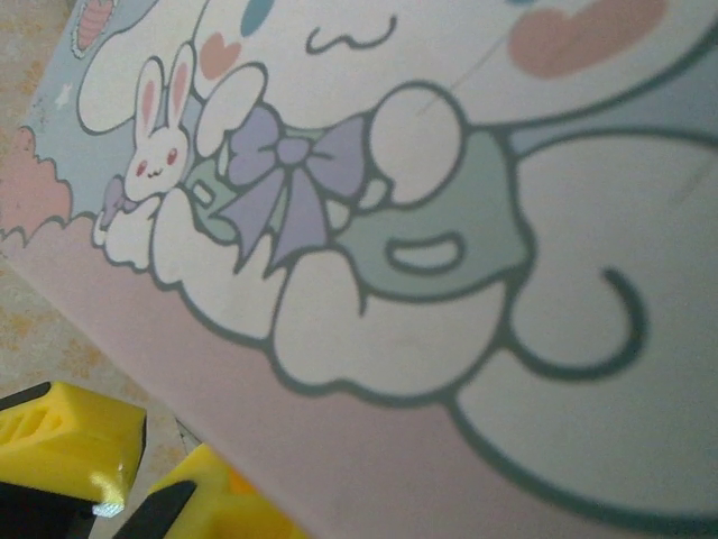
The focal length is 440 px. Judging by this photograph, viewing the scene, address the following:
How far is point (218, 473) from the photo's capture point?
6.6 centimetres

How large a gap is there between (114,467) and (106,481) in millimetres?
11

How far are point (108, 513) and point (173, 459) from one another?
61.9cm

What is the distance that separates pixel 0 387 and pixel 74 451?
0.561 metres

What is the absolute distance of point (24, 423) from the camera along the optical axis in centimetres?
14.4

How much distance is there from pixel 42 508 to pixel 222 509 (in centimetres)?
16.5

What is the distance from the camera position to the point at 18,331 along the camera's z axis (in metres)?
0.559

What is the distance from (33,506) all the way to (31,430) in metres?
0.052

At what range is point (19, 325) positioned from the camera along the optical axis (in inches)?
22.02

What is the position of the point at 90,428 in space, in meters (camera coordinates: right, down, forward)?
(-0.085, 0.051, 0.135)

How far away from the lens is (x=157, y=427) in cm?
69.3

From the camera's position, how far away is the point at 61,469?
0.481ft

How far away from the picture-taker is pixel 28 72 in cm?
54.3

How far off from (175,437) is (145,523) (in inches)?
29.82

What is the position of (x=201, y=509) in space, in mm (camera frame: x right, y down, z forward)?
(-22, 32, 58)

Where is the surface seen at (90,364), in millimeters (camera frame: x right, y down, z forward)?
(-388, 140, 618)

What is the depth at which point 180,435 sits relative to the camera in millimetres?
718

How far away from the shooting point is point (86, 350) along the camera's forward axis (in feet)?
2.011
